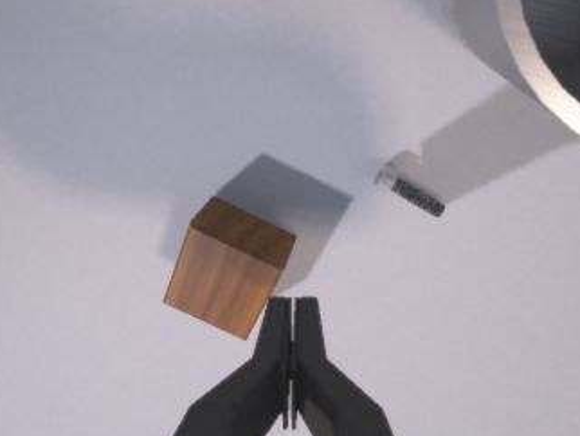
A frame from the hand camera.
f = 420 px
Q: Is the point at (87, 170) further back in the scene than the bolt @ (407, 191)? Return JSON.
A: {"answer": true}
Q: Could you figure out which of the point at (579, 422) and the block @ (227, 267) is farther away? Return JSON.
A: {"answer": "point at (579, 422)"}
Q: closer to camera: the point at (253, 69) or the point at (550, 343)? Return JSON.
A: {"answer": "point at (253, 69)"}
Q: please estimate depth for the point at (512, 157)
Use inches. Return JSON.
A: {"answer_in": 5.7}
